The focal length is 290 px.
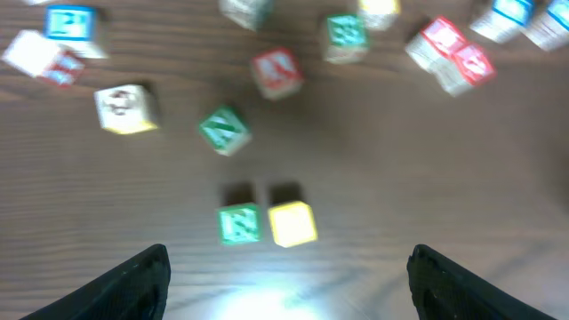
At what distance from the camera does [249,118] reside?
10.50 inches

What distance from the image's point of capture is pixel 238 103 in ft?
0.88

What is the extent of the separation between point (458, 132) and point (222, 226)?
242mm

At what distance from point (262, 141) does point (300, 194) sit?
59 millimetres

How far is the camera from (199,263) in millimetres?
249

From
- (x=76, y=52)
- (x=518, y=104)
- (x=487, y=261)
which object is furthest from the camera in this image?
(x=518, y=104)

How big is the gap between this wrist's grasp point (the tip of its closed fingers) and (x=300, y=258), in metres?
0.17

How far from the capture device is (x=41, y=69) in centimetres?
22.4

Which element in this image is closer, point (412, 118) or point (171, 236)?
point (171, 236)

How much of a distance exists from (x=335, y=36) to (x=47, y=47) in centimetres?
23.4

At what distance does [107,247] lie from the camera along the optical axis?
24.3 cm

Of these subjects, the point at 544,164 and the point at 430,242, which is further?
the point at 544,164

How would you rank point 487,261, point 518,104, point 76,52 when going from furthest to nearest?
point 518,104 → point 487,261 → point 76,52

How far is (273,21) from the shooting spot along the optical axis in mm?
279

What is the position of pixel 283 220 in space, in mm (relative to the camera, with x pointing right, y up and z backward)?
(-3, -47, -230)

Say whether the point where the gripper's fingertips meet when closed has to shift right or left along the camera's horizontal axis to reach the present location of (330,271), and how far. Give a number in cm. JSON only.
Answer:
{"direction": "right", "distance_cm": 4.0}

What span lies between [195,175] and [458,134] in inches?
10.11

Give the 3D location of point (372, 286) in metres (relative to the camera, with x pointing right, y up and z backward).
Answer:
(0.079, -0.115, -0.262)

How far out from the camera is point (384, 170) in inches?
10.80

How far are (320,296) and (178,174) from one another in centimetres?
16.7

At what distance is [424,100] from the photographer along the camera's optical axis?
0.937ft

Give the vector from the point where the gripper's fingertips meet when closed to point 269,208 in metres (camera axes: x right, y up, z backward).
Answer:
(-0.014, -0.010, -0.165)

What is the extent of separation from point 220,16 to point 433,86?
0.22m

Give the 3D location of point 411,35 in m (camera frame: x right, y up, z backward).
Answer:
(0.127, 0.127, -0.292)

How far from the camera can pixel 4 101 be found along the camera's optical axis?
247 mm

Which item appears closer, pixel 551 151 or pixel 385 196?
pixel 385 196

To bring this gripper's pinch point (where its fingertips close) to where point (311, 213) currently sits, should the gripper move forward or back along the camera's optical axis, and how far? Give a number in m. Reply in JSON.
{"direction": "forward", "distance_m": 0.168}
